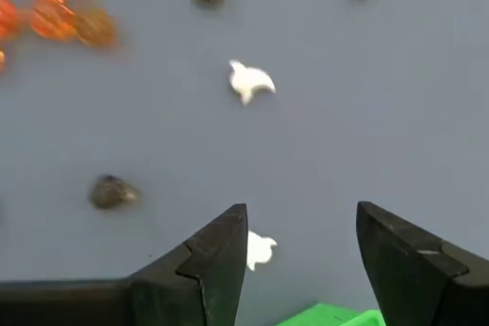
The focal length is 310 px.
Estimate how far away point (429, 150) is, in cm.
24.9
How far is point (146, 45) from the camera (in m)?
0.196
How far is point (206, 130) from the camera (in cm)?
20.3
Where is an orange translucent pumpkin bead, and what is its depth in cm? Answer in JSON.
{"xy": [53, 17], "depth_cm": 17.9}
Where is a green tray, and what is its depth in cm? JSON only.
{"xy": [334, 324], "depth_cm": 17.6}
